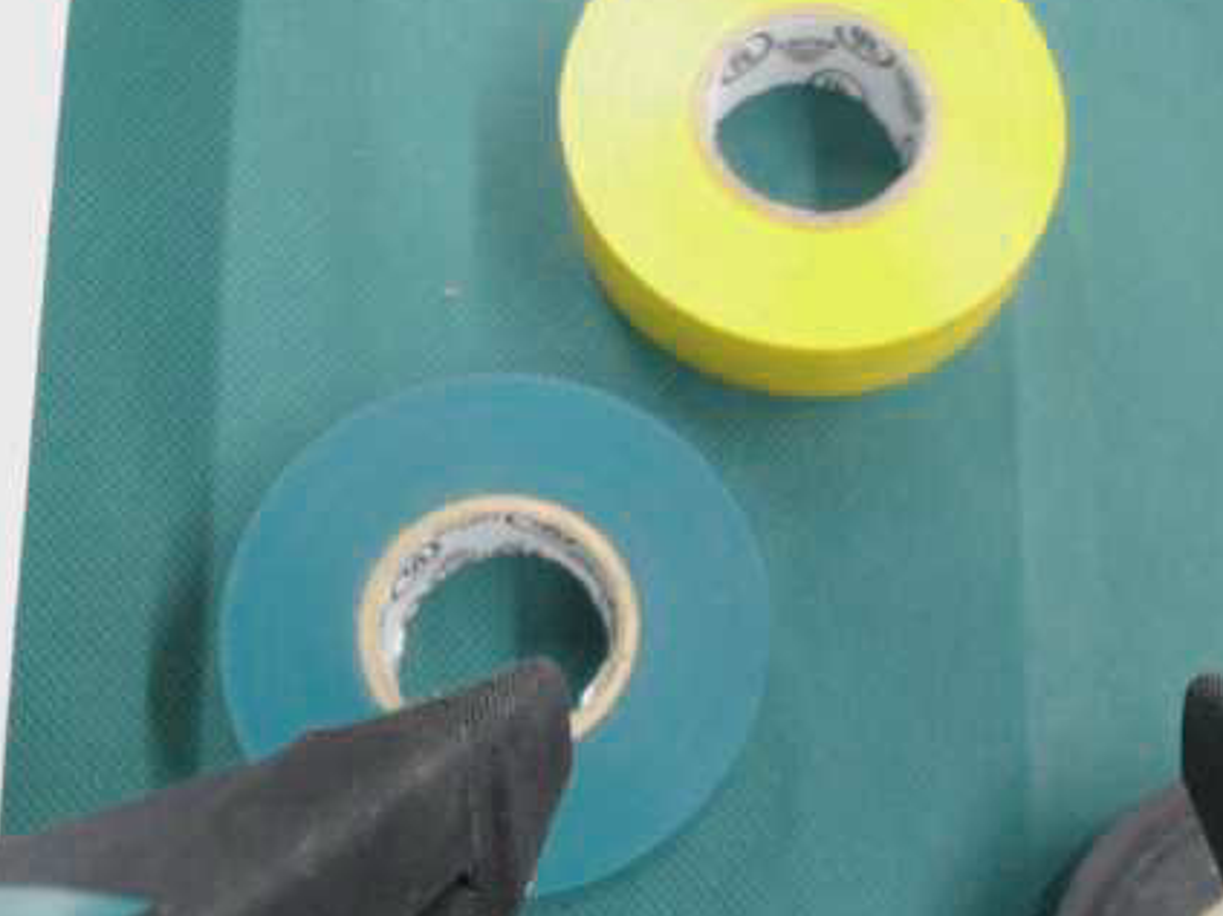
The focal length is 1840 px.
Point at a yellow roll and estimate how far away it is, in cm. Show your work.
Position in the image: (787, 301)
Edges: (571, 176), (1059, 176)
Size in the image = 1059 - 571 = 488 px
Real size ~ 7.1 cm
Distance from the camera = focal length * real size / size in the image = 1840 * 7.1 / 488 = 26.8 cm
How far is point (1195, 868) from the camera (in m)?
0.247
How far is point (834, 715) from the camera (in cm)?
26.6
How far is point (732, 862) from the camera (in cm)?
25.9
